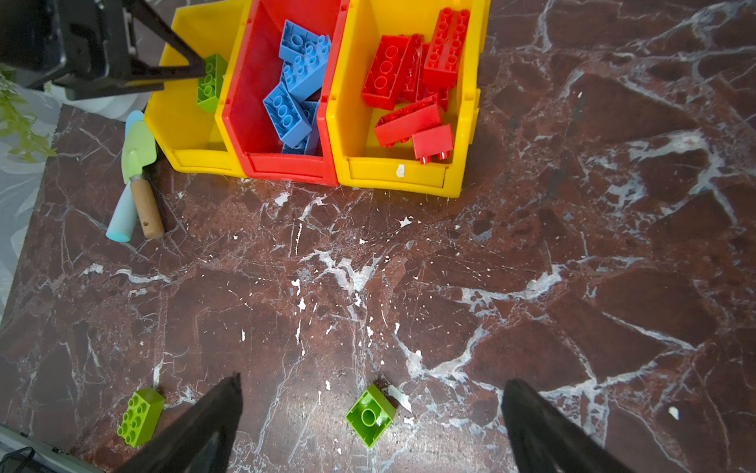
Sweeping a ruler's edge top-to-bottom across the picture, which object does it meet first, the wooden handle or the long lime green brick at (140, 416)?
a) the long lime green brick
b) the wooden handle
b)
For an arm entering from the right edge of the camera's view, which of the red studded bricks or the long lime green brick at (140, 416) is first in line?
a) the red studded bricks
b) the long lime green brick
a)
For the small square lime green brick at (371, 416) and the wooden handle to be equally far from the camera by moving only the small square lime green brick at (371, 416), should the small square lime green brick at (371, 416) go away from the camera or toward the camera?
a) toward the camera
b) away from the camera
b)
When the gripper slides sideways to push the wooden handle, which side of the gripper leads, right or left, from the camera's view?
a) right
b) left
b)
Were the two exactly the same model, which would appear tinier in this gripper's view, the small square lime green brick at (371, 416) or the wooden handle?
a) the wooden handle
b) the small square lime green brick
a)
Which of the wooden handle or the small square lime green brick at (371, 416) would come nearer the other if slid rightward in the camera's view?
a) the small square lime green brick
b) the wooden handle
b)
